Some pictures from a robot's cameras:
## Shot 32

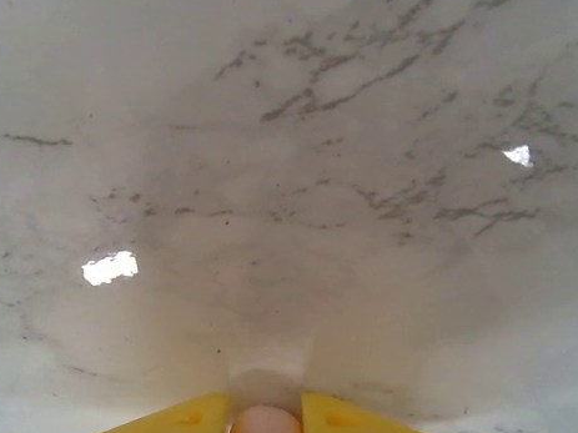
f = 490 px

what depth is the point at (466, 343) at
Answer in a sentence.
The camera depth at the point at (466, 343) is 83 mm.

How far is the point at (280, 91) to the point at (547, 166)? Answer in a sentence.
The distance from the point at (280, 91) to the point at (547, 166) is 37 mm.

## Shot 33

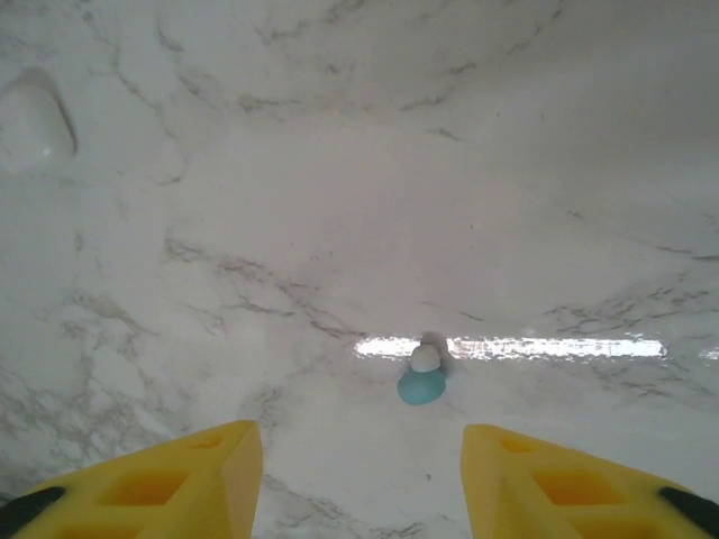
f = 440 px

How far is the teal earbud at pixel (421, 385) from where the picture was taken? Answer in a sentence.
The z-distance from the camera to the teal earbud at pixel (421, 385) is 183 mm.

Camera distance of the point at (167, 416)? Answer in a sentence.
The distance between the lens and the point at (167, 416) is 303 mm.

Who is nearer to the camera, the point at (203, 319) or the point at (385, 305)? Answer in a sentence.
Of the point at (203, 319) and the point at (385, 305), nearest the camera position is the point at (385, 305).

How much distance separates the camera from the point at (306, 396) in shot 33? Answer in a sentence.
The camera depth at the point at (306, 396) in shot 33 is 234 mm.

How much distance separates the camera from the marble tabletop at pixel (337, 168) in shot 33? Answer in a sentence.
The range from the camera to the marble tabletop at pixel (337, 168) in shot 33 is 180 mm.

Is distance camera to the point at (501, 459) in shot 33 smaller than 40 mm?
no

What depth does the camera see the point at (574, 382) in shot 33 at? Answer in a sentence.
The point at (574, 382) in shot 33 is at a depth of 166 mm.

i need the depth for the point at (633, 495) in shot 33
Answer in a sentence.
Measured from the camera, the point at (633, 495) in shot 33 is 62 mm away.

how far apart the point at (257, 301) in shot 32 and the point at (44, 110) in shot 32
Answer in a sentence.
The segment joining the point at (257, 301) in shot 32 and the point at (44, 110) in shot 32 has a length of 42 mm.

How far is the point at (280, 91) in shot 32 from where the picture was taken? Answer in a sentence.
The distance from the camera to the point at (280, 91) in shot 32 comes out to 64 mm.

